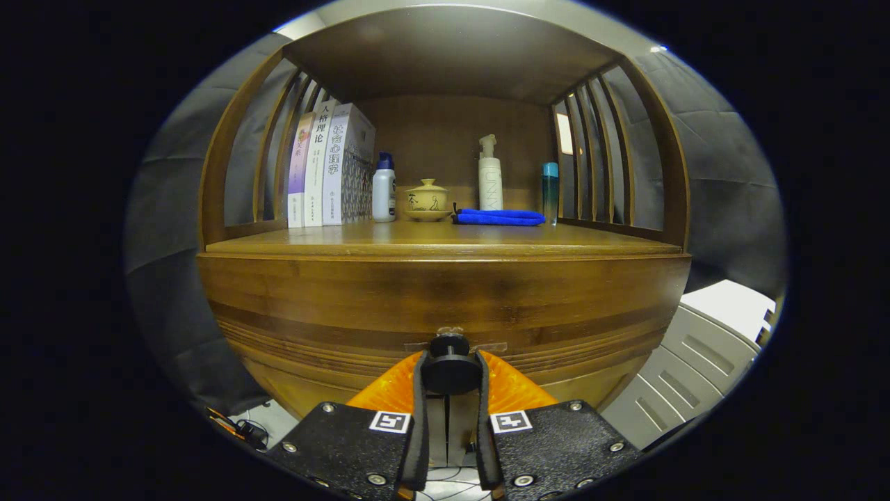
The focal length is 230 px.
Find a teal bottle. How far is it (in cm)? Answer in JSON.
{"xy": [550, 188], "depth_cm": 39.5}
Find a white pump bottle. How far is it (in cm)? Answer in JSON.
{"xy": [489, 177], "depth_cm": 38.7}
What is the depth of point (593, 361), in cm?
16.8
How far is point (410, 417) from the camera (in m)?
0.068
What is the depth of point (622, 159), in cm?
23.6
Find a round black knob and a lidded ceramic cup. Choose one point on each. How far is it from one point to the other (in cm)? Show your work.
Round black knob: pixel (450, 365), depth ~ 12.0 cm
Lidded ceramic cup: pixel (426, 198), depth ~ 35.8 cm
Difference in the image plane ~ 18.9 cm
Depth difference = 35.8 - 12.0 = 23.8 cm
Straight-line distance = sqrt(difference in the image plane**2 + depth difference**2) = sqrt(18.9**2 + 23.8**2) = 30.4 cm
